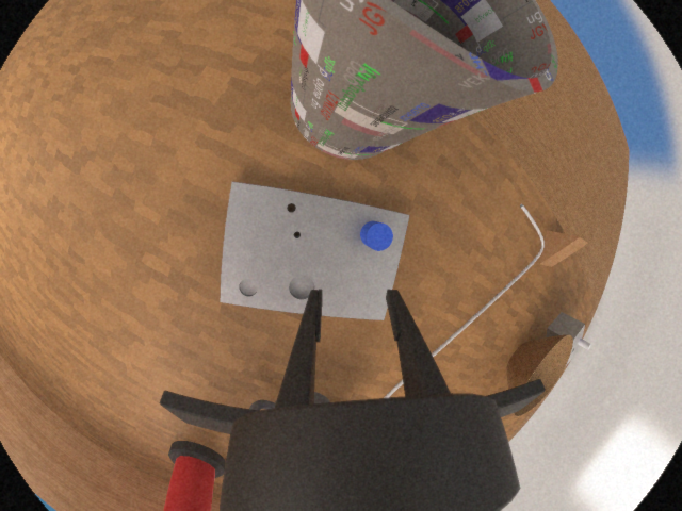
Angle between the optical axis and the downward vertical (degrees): 17°
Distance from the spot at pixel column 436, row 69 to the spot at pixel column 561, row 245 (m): 0.342 m
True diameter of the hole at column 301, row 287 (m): 0.021 m
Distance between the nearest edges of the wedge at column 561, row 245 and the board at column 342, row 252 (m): 0.250 m
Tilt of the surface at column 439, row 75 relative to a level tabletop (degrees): 90°
